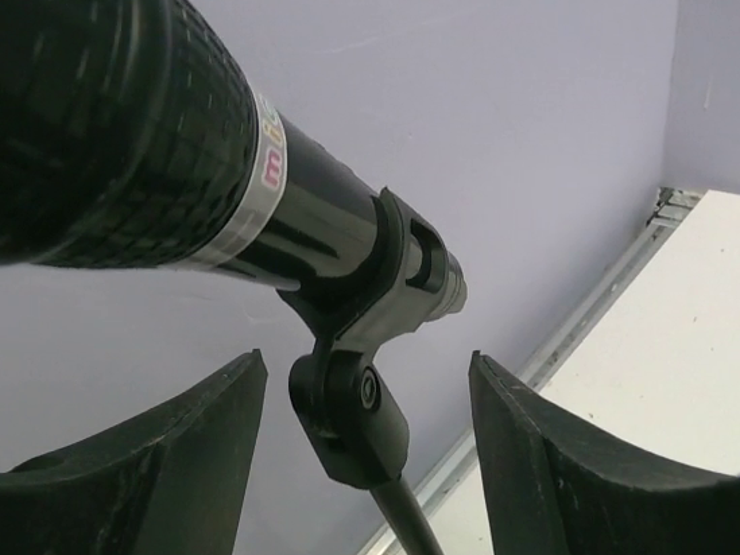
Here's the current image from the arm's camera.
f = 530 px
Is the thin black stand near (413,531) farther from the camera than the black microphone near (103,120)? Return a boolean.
True
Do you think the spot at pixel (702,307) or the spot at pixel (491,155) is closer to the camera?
The spot at pixel (491,155).
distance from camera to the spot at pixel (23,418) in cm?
23 centimeters.
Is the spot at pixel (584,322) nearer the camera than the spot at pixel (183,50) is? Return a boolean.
False
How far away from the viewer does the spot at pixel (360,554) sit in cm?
41 centimeters.
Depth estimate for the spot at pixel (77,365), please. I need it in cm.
23 centimeters.
